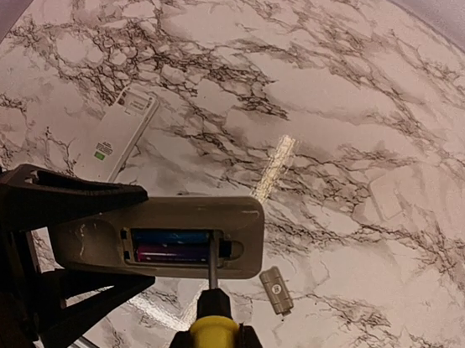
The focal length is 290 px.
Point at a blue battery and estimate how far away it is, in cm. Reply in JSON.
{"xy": [158, 236], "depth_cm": 15.4}
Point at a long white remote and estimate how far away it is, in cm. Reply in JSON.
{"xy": [109, 146], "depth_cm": 34.7}
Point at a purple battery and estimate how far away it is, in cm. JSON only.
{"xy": [148, 253], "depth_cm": 15.5}
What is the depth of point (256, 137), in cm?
35.0
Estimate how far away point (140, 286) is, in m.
0.164
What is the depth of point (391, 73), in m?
0.344
